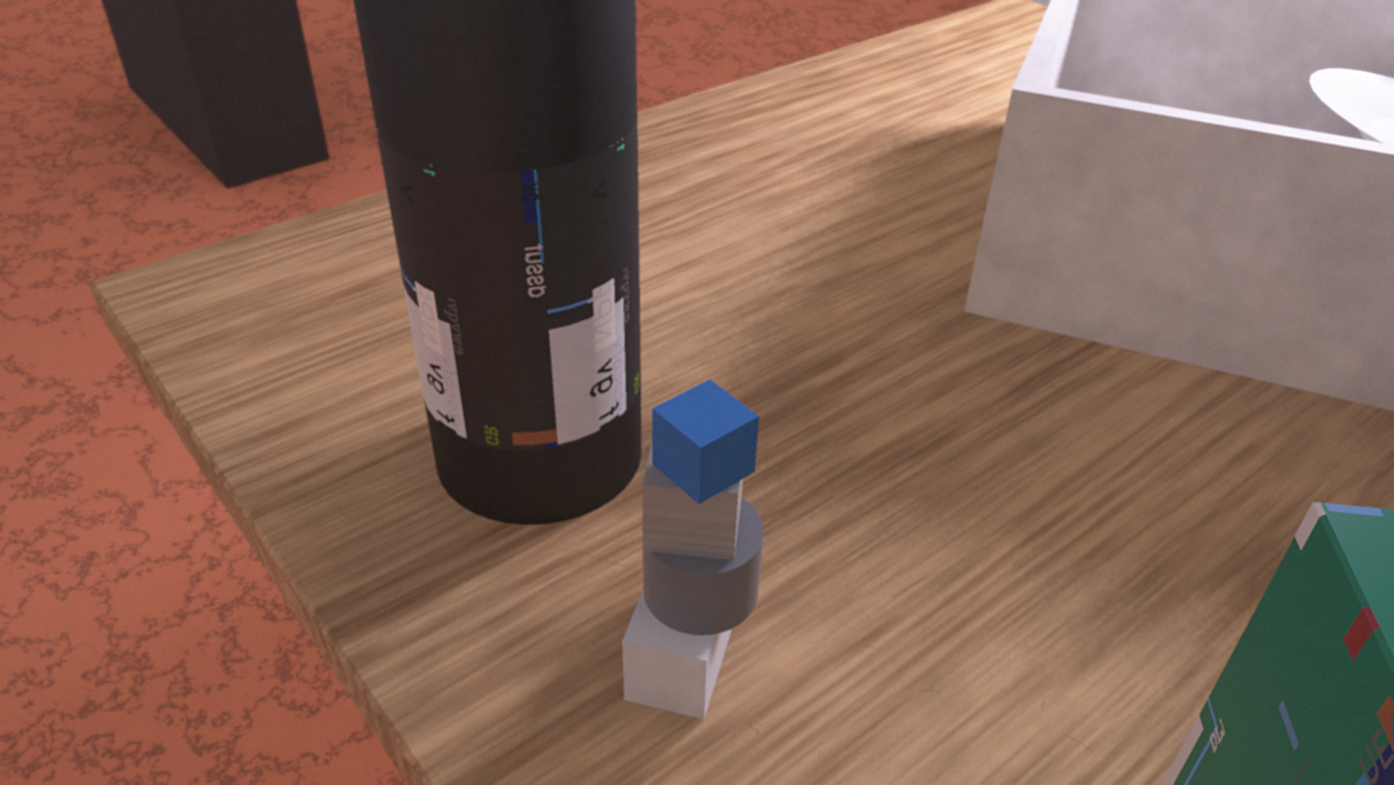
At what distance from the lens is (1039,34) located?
1.742 feet

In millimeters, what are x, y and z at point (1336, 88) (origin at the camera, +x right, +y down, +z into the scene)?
(344, -164, 576)

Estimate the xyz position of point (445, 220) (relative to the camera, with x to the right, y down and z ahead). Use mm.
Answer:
(-81, -55, 344)

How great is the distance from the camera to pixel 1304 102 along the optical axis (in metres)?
0.664

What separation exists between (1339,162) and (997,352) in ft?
0.535

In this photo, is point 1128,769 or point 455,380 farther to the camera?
point 455,380

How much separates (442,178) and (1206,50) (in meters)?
0.540

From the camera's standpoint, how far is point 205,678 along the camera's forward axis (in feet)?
3.880

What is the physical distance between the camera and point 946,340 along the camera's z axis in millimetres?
532

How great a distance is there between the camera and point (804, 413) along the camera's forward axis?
1.590ft

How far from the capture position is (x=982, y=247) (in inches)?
20.77

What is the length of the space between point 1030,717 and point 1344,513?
195 millimetres

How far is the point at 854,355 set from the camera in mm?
520

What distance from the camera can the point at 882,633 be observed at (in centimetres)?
38.9

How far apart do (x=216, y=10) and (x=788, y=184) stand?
1607 mm

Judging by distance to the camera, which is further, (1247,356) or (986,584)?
(1247,356)
